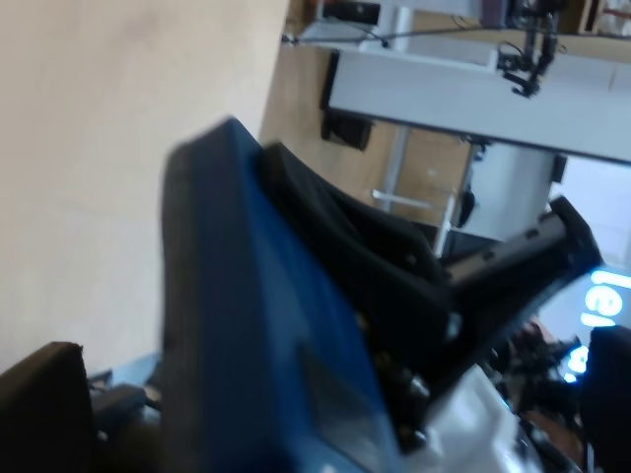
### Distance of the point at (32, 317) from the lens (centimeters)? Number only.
51

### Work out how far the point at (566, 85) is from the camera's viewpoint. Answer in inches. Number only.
108

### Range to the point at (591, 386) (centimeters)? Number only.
12

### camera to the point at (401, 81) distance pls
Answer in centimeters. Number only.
285

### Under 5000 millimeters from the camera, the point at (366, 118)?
yes

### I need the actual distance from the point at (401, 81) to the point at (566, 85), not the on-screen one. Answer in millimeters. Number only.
735

